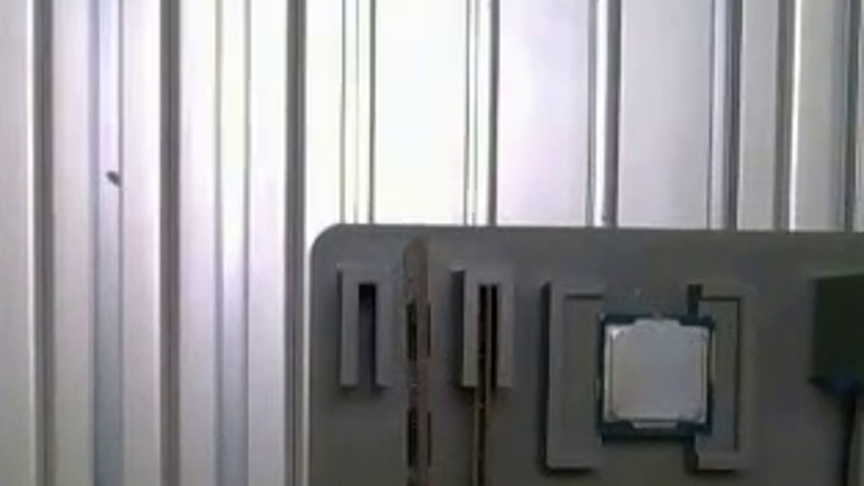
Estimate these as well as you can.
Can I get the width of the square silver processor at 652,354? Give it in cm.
3.3
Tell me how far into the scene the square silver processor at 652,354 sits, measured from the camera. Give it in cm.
33.2
